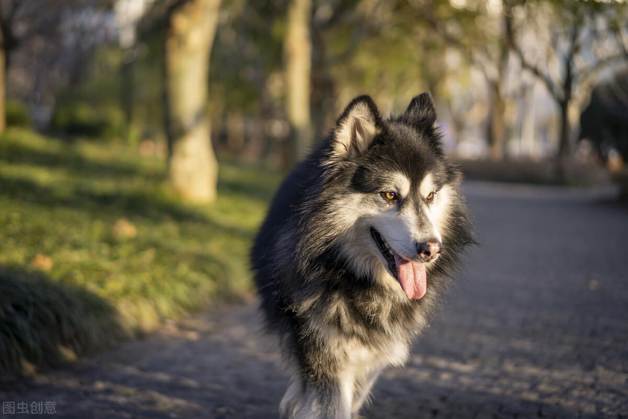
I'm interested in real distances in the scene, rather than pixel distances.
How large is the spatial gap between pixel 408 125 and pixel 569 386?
2.55 metres

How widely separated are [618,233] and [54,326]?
38.8ft

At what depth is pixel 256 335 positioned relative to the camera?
581 cm

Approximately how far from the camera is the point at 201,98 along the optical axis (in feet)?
32.8

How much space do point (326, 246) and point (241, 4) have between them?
16189mm

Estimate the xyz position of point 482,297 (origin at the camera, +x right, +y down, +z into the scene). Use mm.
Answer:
(2244, 1172, 7469)

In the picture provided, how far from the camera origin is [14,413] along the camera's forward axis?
3.78 m

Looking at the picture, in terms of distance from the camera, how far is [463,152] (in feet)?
167

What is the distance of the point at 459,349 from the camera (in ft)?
17.8

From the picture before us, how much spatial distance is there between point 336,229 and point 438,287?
0.83m

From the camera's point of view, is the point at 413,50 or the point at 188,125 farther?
the point at 413,50

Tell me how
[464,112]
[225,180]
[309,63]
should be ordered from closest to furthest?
[225,180], [309,63], [464,112]

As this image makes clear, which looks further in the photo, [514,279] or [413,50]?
[413,50]

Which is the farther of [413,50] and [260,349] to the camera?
[413,50]

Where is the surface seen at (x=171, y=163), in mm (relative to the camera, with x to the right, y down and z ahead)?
(-2499, -812, 9844)

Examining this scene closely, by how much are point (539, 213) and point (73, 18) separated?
19.4 m

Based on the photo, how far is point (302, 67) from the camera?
1334 centimetres

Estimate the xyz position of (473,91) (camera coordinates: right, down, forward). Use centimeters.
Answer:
(1340, -989, 4709)

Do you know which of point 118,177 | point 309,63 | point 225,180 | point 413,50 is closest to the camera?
point 118,177

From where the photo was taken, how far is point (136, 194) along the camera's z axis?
9.05 m

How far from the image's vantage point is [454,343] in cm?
563

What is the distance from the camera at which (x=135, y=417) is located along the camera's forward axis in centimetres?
386

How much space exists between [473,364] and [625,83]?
14.8m
